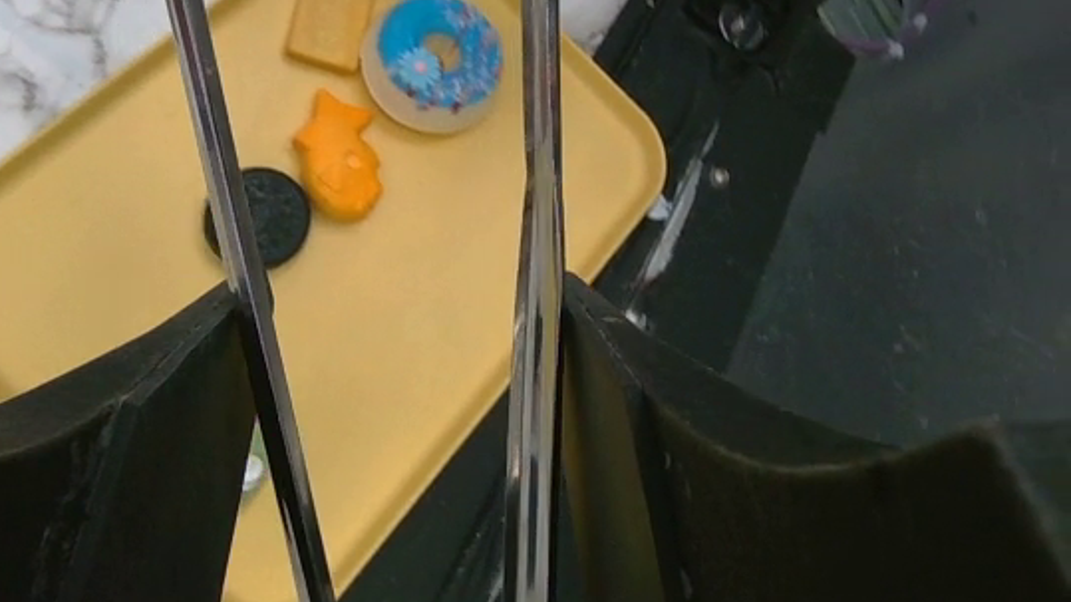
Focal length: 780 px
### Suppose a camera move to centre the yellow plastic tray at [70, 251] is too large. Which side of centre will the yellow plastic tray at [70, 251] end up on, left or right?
Right

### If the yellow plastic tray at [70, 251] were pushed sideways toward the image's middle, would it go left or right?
Right

